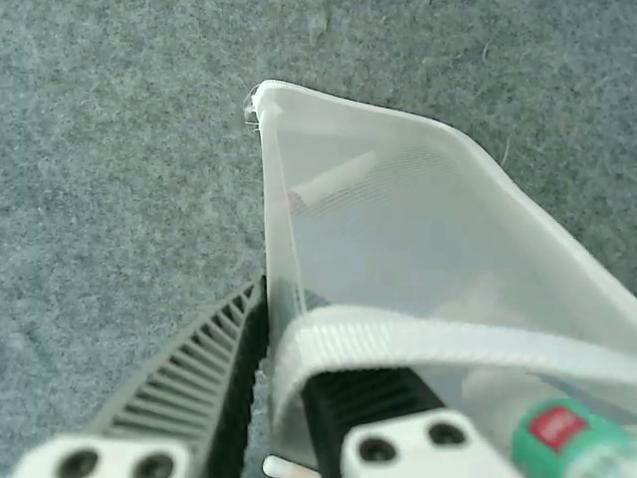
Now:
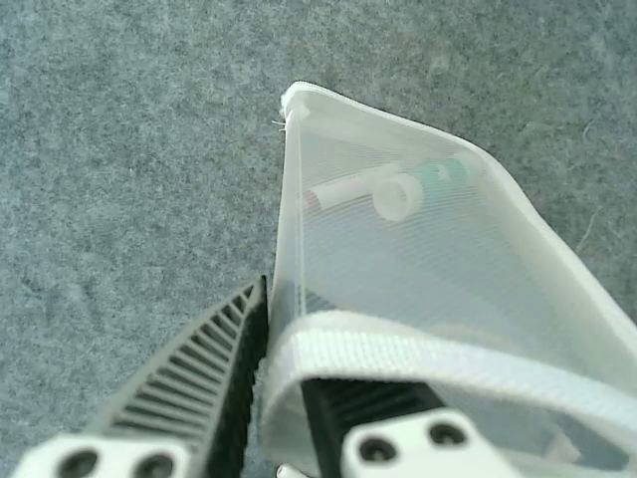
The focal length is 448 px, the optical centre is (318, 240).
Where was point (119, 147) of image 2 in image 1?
[24, 190]
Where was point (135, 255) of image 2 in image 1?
[68, 290]
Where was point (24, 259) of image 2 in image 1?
out of view
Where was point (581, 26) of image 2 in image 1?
out of view
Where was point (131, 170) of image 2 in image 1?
[40, 209]
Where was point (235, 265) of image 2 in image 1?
[168, 275]
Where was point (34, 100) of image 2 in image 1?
out of view
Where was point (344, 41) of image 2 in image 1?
[219, 26]
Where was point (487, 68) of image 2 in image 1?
[371, 15]
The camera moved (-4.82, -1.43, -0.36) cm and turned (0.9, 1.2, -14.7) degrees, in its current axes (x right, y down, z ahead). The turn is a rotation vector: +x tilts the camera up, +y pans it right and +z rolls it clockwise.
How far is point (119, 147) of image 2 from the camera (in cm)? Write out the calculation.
In image 1: (24, 190)
Lens distortion: small
Without the rotation = (24, 190) rotated by (-0.9, -1.2, 14.7) degrees = (33, 122)
Disparity in x = 33 - 119 = -86 px
Pixels from centre = 33 - 318 = -285 px
Depth = (focal length * move right - pixels from centre * move ahead) / disparity = (448 * (-4.82) - (-285) * (-0.36)) / (-86) = (-2159.36 - 102.6) / (-86) = -2261.96 / (-86) = 26.3 cm
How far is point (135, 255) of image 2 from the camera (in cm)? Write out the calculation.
In image 1: (68, 290)
Lens distortion: small
Without the rotation = (68, 290) rotated by (-0.9, -1.2, 14.7) degrees = (50, 231)
Disparity in x = 50 - 135 = -85 px
Pixels from centre = 50 - 318 = -268 px
Depth = (focal length * move right - pixels from centre * move ahead) / disparity = (448 * (-4.82) - (-268) * (-0.36)) / (-85) = (-2159.36 - 96.48) / (-85) = -2255.84 / (-85) = 26.5 cm
